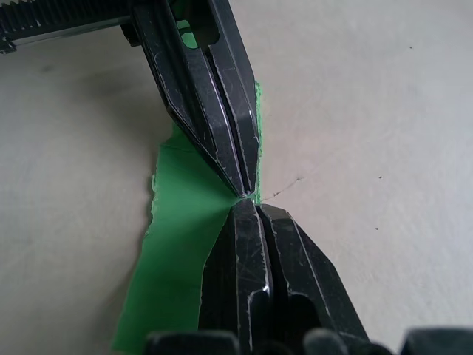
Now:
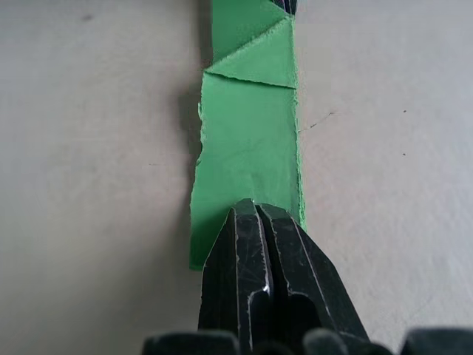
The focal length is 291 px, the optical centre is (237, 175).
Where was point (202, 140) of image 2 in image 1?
[153, 211]
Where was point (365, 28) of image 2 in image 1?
[339, 85]
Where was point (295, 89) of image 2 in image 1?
[259, 151]
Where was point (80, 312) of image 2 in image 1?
out of view
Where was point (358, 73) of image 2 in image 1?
[330, 134]
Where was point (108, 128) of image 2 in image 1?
[52, 194]
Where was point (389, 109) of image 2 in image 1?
[362, 174]
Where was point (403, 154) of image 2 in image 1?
[376, 227]
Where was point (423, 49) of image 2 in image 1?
[400, 109]
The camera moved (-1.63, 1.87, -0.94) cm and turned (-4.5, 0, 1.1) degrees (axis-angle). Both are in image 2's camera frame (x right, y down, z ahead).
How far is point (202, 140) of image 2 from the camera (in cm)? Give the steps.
Match in image 1: (153, 211)
Lens distortion: small
Without the rotation = (153, 211) rotated by (4.5, 0, -1.1) degrees = (154, 190)
Disparity in y = 190 − 140 = 50 px
Pixels from centre = 190 − 175 = 15 px
Depth = (focal length × move down − pixels from centre × move ahead) ÷ disparity = (291 × 1.87 − 15 × (-0.94)) ÷ 50 = (544.17 − (-14.1)) ÷ 50 = 558.27 ÷ 50 = 11.2 cm
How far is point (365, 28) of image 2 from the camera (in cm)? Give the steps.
Match in image 1: (339, 85)
Lens distortion: small
Without the rotation = (339, 85) rotated by (4.5, 0, -1.1) degrees = (340, 57)
Disparity in y = 57 − 28 = 29 px
Pixels from centre = 57 − 175 = -118 px
Depth = (focal length × move down − pixels from centre × move ahead) ÷ disparity = (291 × 1.87 − (-118) × (-0.94)) ÷ 29 = (544.17 − 110.92) ÷ 29 = 433.25 ÷ 29 = 14.9 cm
